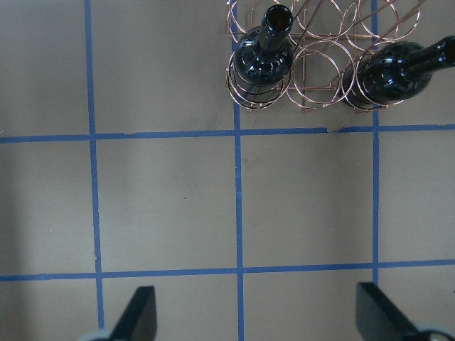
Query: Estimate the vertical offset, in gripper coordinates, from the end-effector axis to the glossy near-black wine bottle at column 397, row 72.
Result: Up: 15 centimetres.
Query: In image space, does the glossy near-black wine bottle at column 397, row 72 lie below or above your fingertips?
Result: Above.
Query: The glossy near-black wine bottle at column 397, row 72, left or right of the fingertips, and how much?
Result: Right: 18 centimetres.
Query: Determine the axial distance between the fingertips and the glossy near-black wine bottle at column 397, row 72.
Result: 24 centimetres.
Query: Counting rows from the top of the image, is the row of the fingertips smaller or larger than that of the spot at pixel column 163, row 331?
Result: Smaller.
